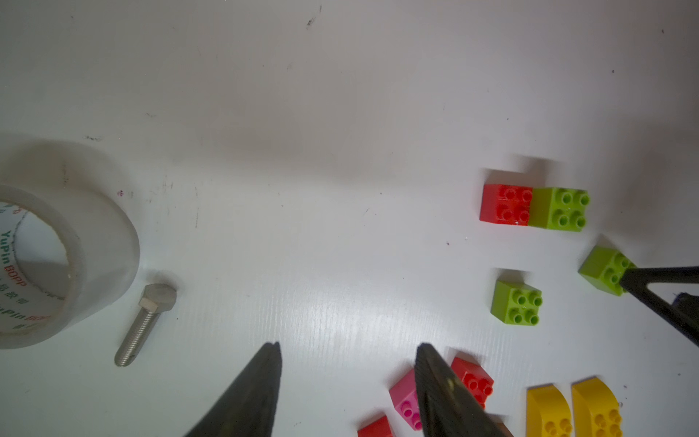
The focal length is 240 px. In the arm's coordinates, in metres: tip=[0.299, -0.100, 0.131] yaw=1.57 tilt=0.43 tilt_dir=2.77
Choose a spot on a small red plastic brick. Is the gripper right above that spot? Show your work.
Small red plastic brick: pixel (506, 202)
Spot straight below the gripper: (325, 269)
Gap right in the image ≈ 0.155 m
Gap up in the image ≈ 0.054 m
Image right, in the arm's axes = (cos(yaw), sin(yaw)) = (cos(1.57), sin(1.57)) = (0.001, 1.000)
Image up, in the arm's axes = (-sin(yaw), cos(yaw)) = (-1.000, 0.001)
Move = gap right · image right + gap up · image up = 0.155 · (0.001, 1.000) + 0.054 · (-1.000, 0.001) = (-0.054, 0.155) m
Target = tip + move = (0.299, -0.100) + (-0.054, 0.155) = (0.245, 0.055) m
Length of the move = √((-0.054)² + 0.155²) = 0.164 m
Lined up (within 0.02 m)? 0.164 ≥ 0.02, so no
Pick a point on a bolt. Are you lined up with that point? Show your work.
Bolt: pixel (158, 298)
Spot straight below the gripper: (325, 269)
Gap right in the image ≈ -0.128 m
Gap up in the image ≈ -0.012 m
Image right, in the arm's axes = (cos(yaw), sin(yaw)) = (cos(1.57), sin(1.57)) = (0.001, 1.000)
Image up, in the arm's axes = (-sin(yaw), cos(yaw)) = (-1.000, 0.001)
Move = gap right · image right + gap up · image up = -0.128 · (0.001, 1.000) + (-0.012) · (-1.000, 0.001) = (0.012, -0.128) m
Target = tip + move = (0.299, -0.100) + (0.012, -0.128) = (0.311, -0.228) m
Length of the move = √(0.012² + (-0.128)²) = 0.129 m
Lined up (within 0.02 m)? 0.129 ≥ 0.02, so no
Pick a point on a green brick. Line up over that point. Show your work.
Green brick: pixel (518, 301)
Spot straight below the gripper: (325, 269)
Gap right in the image ≈ 0.169 m
Gap up in the image ≈ -0.028 m
Image right, in the arm's axes = (cos(yaw), sin(yaw)) = (cos(1.57), sin(1.57)) = (0.001, 1.000)
Image up, in the arm's axes = (-sin(yaw), cos(yaw)) = (-1.000, 0.001)
Move = gap right · image right + gap up · image up = 0.169 · (0.001, 1.000) + (-0.028) · (-1.000, 0.001) = (0.028, 0.169) m
Target = tip + move = (0.299, -0.100) + (0.028, 0.169) = (0.327, 0.069) m
Length of the move = √(0.028² + 0.169²) = 0.171 m
Lined up to begin with (within 0.02 m)? 0.171 ≥ 0.02, so no
